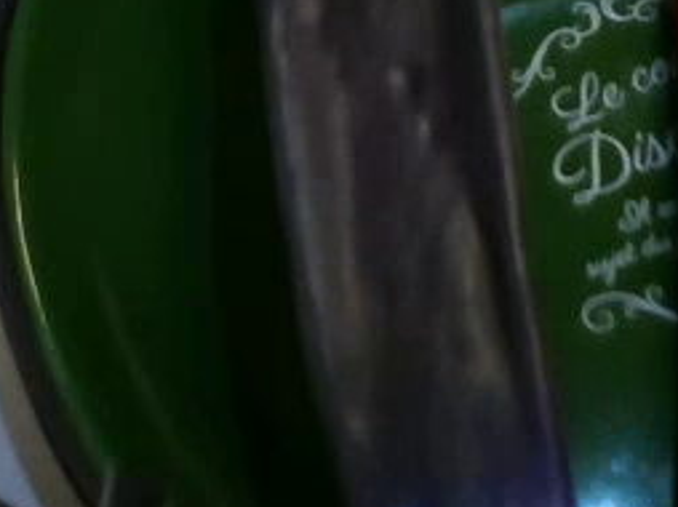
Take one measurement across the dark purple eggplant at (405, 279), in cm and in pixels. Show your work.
Physical size ≈ 3.2 cm
Edges: (296, 298), (525, 260)
Size in pixels = sqrt((525 - 296)^2 + (298 - 260)^2) = 232 px
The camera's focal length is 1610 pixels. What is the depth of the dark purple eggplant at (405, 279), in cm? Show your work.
Distance = focal length * physical size / size in pixels = 1610 * 3.2 / 232 = 22.2 cm
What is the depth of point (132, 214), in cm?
27.0
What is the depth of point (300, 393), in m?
0.266
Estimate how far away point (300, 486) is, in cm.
25.7
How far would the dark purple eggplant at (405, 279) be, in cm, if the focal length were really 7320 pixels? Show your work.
Distance = focal length * physical size / size in pixels = 7320 * 3.2 / 232 = 101.0 cm
